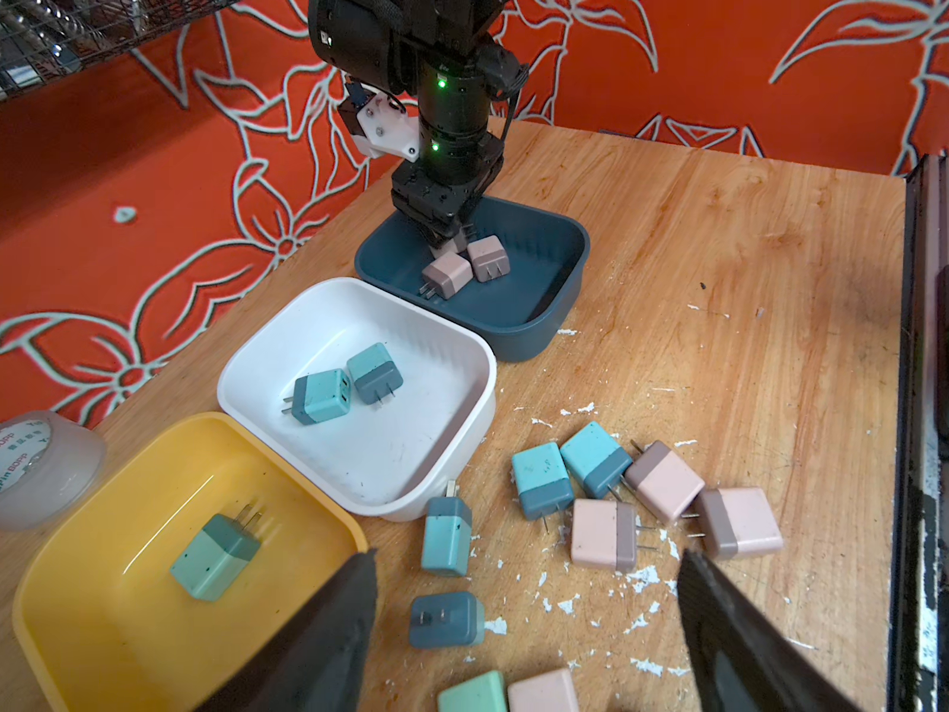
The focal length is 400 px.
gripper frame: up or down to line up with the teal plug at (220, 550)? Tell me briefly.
Go down.
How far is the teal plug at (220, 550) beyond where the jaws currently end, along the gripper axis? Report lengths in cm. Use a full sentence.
The teal plug at (220, 550) lies ahead of the gripper tips, along the gripper axis, by 14.6 cm.
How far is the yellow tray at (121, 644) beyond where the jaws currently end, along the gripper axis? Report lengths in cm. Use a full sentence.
The yellow tray at (121, 644) lies ahead of the gripper tips, along the gripper axis, by 10.9 cm.
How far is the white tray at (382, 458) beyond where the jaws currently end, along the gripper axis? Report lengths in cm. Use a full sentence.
The white tray at (382, 458) lies ahead of the gripper tips, along the gripper axis, by 22.1 cm.
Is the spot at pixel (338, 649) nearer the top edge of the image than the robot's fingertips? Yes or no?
No.
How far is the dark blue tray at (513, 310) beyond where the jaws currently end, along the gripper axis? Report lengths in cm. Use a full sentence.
The dark blue tray at (513, 310) lies ahead of the gripper tips, along the gripper axis, by 35.6 cm.
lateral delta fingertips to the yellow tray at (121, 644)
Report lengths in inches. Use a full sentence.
Taken left-right from the claw, the yellow tray at (121, 644) is located 11.7 in left.
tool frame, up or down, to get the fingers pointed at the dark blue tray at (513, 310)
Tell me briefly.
The gripper should go down.
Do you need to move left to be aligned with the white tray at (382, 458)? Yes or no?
yes
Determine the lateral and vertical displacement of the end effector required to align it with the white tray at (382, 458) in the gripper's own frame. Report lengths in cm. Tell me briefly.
Go 12.8 cm left and 16.5 cm down.
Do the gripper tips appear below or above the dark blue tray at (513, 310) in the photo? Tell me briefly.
The gripper tips appear below the dark blue tray at (513, 310) in the photo.
